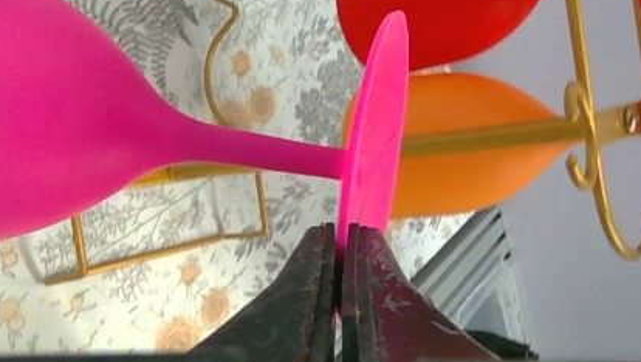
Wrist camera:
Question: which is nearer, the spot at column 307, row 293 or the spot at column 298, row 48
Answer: the spot at column 307, row 293

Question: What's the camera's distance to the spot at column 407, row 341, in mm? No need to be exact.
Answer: 82 millimeters

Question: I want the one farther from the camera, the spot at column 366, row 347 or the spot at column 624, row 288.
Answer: the spot at column 624, row 288

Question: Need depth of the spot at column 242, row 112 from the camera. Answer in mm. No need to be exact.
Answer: 551 millimeters

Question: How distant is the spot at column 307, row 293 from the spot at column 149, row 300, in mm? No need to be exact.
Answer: 400 millimeters

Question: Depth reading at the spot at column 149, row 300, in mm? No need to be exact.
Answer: 476 millimeters

